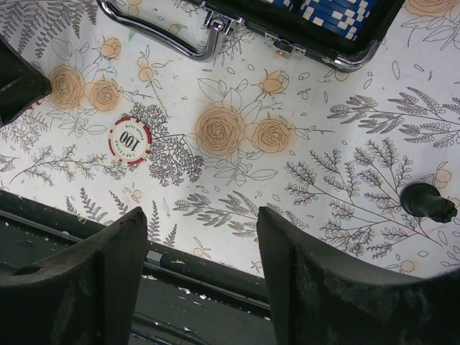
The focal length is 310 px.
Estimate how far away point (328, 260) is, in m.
0.08
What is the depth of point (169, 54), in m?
0.25
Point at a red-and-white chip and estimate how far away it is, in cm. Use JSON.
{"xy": [129, 132], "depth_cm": 26.6}
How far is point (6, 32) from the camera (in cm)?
28.6
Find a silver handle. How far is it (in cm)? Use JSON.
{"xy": [216, 25], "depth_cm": 20.8}
